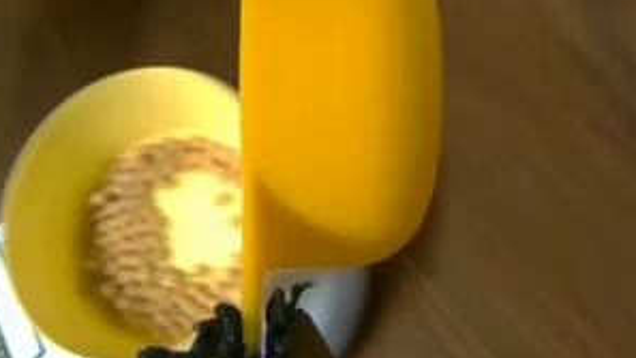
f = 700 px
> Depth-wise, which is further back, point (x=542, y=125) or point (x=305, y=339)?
I'd go with point (x=542, y=125).
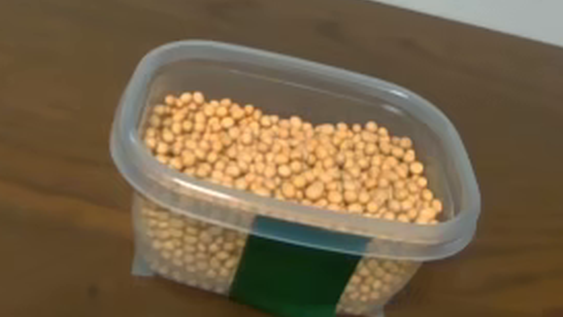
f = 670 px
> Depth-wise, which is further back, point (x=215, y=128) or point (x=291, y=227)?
I'd go with point (x=215, y=128).
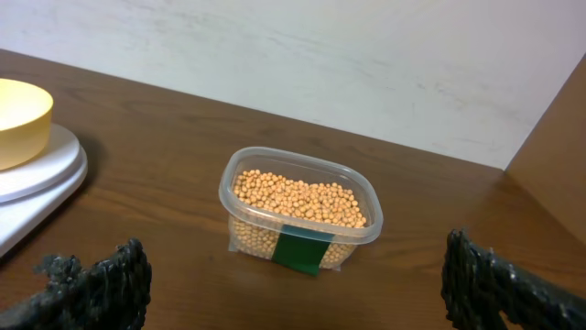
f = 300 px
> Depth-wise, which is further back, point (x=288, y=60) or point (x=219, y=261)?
I'd go with point (x=288, y=60).
